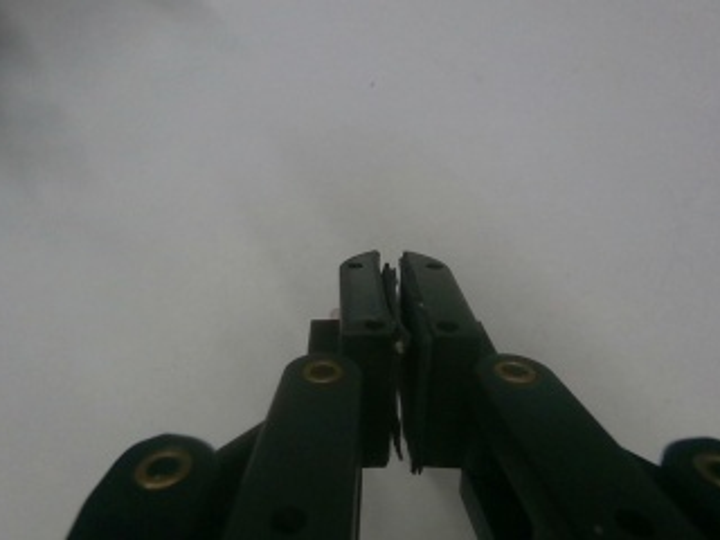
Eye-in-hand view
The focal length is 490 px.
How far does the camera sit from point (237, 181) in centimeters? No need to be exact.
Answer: 18
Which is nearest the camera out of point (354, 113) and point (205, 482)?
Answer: point (205, 482)
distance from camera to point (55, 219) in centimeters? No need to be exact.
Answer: 17
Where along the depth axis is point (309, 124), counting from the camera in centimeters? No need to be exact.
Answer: 19
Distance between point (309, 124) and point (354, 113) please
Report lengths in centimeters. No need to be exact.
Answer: 2
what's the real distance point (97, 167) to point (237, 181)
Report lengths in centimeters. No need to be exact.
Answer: 5
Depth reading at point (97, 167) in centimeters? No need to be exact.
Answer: 18
